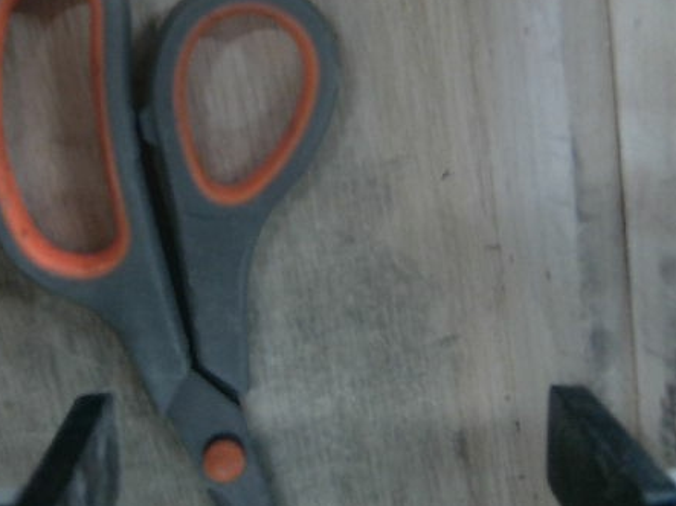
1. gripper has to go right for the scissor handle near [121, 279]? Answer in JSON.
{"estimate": false}
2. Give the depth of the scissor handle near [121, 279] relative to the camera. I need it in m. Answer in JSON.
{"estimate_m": 0.153}
